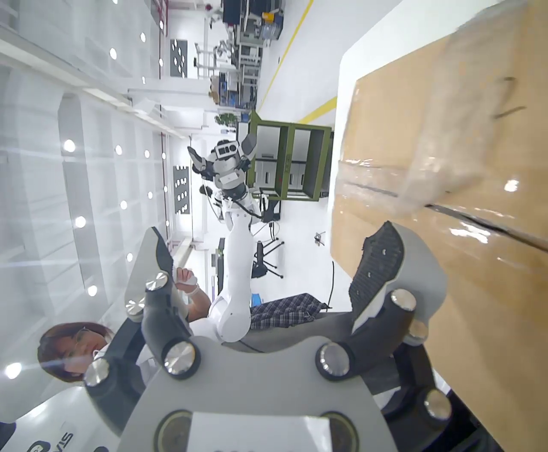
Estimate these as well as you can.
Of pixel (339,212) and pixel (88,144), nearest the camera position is pixel (339,212).
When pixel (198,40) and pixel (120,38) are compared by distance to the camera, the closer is pixel (120,38).
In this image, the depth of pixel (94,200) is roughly 405 cm.
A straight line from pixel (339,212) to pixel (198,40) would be 678 cm long.
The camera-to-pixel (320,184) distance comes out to 177 cm.
